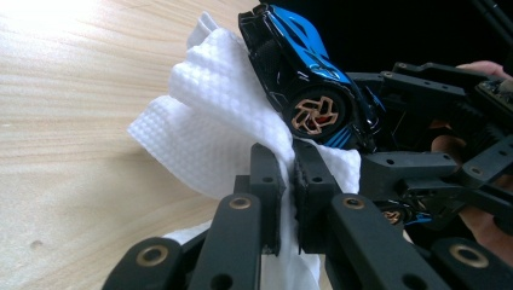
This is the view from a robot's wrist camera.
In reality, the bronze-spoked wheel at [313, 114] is 2.2 cm wide.
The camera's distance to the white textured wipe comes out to 10.6 cm.
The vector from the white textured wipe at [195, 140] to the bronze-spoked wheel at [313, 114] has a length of 4.8 cm.
